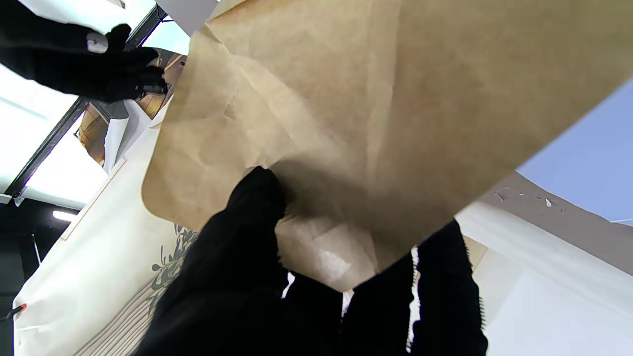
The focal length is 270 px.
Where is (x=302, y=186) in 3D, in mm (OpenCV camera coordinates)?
(-2, 2, 114)

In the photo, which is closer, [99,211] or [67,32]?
[67,32]

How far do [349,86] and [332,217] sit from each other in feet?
0.168

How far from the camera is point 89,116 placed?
125.23 inches

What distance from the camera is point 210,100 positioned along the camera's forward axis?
143mm

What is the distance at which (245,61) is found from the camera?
129 mm

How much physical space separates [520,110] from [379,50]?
4.8 cm

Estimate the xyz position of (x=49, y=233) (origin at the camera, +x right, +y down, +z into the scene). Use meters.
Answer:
(-3.068, 0.599, 3.177)

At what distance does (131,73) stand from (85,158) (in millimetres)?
3745

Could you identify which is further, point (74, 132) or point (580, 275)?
point (74, 132)

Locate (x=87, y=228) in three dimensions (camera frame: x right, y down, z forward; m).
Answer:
(-0.835, 0.174, 1.020)

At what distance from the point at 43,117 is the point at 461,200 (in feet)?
13.225

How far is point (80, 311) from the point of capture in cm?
84.1

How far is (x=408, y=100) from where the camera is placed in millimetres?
91

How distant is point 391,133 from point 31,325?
134.8 cm

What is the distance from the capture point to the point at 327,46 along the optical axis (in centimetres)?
10.6

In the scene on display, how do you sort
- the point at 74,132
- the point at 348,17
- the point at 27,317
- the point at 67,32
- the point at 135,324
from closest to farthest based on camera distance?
the point at 348,17 < the point at 67,32 < the point at 135,324 < the point at 27,317 < the point at 74,132

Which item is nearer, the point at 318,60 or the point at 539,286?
the point at 318,60

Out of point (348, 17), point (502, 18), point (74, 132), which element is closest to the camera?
point (502, 18)

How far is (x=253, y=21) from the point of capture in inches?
4.93

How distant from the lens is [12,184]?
9.642ft

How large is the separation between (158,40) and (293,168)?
164.59 inches

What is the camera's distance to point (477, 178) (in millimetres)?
85
